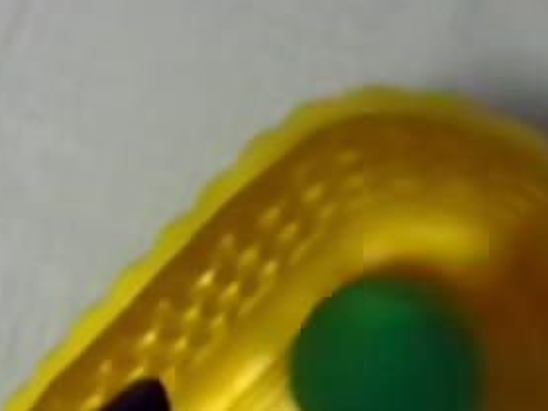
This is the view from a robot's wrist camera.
* **the spot at pixel [383, 52] camera distance:** 28 cm
* **the spot at pixel [120, 126] camera distance:** 30 cm
* **the spot at pixel [79, 370] camera distance:** 19 cm
* **the spot at pixel [448, 105] camera distance:** 28 cm
* **the spot at pixel [110, 79] camera distance:** 30 cm
* **the spot at pixel [327, 97] camera distance:** 29 cm
